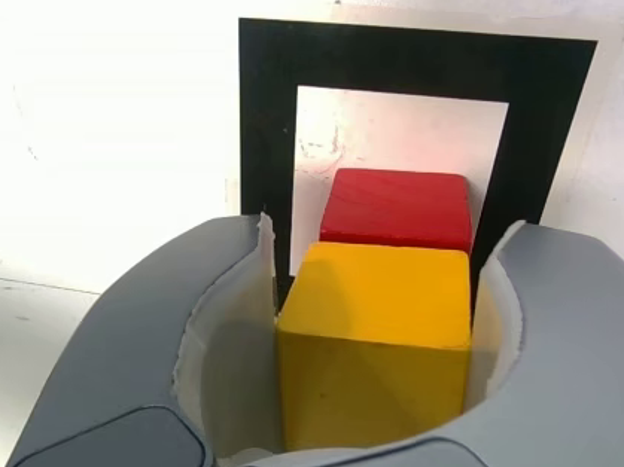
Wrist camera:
How far is the red cube @ 396,205 from the small solid yellow cube @ 373,341? Tell me briefly.

Roughly 0.059 metres.

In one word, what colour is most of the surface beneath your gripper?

White

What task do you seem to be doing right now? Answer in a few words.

Grasping or placing a yellow block

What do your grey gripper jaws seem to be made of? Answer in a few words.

Grey plastic, it seems

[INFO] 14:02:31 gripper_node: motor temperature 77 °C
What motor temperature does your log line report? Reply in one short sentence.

The log reports a motor temperature of 77 °C.

How far from the camera would you say the small solid yellow cube @ 373,341 is? Answer in a sentence.

The depth is 0.115 metres.

